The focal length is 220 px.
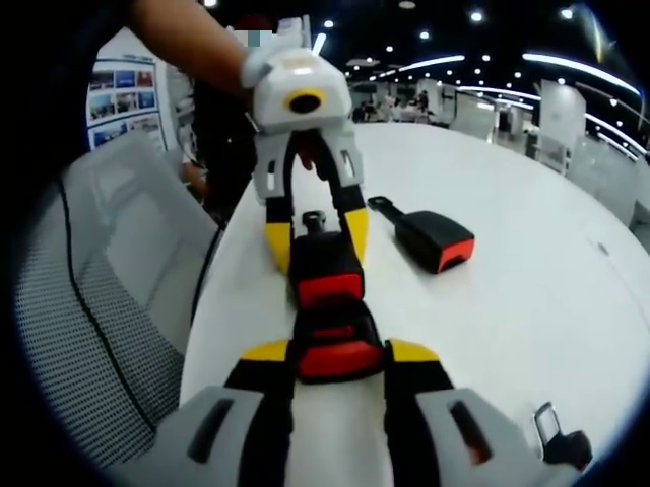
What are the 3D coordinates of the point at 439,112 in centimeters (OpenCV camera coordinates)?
(268.8, -344.0, 407.5)

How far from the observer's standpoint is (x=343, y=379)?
0.107 meters

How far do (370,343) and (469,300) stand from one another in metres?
0.099

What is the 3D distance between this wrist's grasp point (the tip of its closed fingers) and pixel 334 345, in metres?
0.025

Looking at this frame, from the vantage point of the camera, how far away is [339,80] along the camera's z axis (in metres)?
0.113

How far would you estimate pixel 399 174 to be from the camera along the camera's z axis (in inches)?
15.15

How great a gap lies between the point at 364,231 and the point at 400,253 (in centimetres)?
4.6

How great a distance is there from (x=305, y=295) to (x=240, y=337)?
0.199ft

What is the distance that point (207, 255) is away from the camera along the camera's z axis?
0.219 metres

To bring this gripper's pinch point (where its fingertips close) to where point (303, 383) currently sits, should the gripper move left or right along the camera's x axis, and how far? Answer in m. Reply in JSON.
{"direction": "left", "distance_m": 0.021}

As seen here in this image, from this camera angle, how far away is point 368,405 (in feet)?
0.315

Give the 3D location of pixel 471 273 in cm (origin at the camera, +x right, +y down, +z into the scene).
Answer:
(12.8, 2.2, 16.6)

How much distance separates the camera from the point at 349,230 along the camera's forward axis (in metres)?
0.179

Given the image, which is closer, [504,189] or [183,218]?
[183,218]

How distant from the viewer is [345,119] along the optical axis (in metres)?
0.152

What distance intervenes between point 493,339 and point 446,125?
5.729 metres

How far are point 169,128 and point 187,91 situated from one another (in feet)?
1.390

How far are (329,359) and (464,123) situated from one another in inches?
237.19

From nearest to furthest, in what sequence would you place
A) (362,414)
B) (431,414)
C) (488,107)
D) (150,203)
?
(431,414)
(362,414)
(150,203)
(488,107)

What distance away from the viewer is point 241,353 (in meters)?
0.128

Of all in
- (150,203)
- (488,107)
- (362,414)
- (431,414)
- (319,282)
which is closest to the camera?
(431,414)

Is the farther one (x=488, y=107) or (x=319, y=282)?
(x=488, y=107)

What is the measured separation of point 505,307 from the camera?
12.9cm

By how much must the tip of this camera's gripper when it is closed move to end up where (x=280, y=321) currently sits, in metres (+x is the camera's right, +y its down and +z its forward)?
(-0.042, -0.008, 0.024)

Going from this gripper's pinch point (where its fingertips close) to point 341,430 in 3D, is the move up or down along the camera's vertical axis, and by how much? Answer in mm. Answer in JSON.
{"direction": "down", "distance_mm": 36}

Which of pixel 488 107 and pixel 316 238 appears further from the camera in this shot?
pixel 488 107

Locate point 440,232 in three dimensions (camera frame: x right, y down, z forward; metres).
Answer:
(0.094, -0.014, 0.169)
